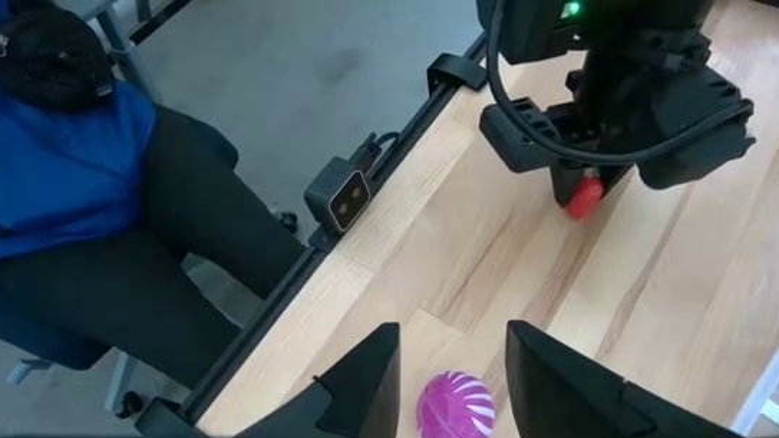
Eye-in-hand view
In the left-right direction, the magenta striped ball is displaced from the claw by 2.2 cm to the right.
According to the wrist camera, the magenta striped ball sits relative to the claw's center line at 13.4 cm down.
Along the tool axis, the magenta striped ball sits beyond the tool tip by 14.2 cm.
